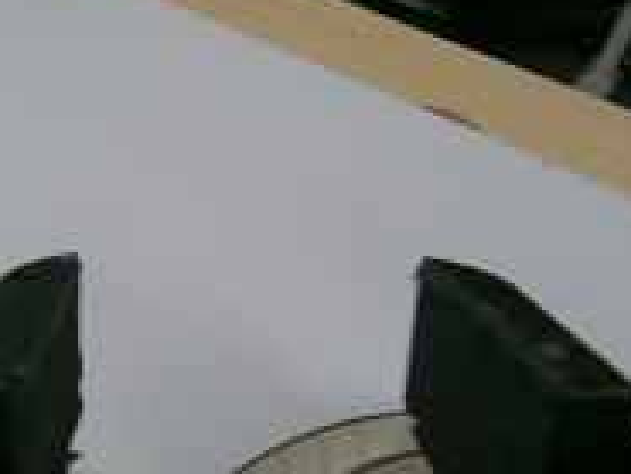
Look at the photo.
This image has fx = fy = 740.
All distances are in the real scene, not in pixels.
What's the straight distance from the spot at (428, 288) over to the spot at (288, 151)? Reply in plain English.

distance from the spot at (428, 288) to the spot at (288, 151) is roughly 21.2 cm

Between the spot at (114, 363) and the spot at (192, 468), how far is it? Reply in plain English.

A string stretched from the spot at (192, 468) to the spot at (114, 363) would measure 4.3 cm.

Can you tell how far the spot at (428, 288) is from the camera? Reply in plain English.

The spot at (428, 288) sits 10.0 cm from the camera.

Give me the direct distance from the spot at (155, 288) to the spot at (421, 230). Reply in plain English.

A straight line from the spot at (155, 288) to the spot at (421, 230) would be 10.1 cm long.

